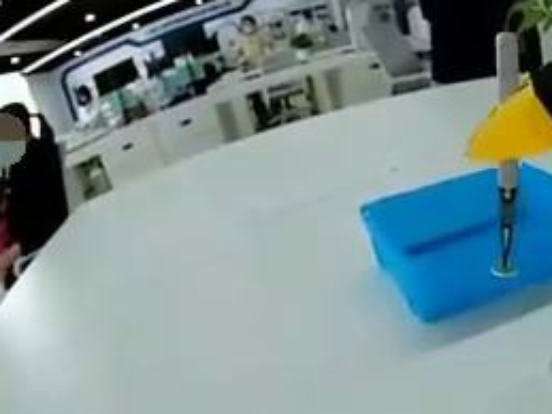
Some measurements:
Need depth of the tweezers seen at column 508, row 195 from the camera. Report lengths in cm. ~19.5 centimeters.
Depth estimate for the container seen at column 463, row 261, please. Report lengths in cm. ~27.8 centimeters.
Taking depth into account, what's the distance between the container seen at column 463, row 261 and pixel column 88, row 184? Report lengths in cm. ~391.8 centimeters.
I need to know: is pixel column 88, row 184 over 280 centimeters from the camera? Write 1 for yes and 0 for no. 1
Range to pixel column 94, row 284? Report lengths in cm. ~57.6 centimeters.
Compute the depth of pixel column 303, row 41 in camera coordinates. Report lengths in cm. ~498.4 centimeters.
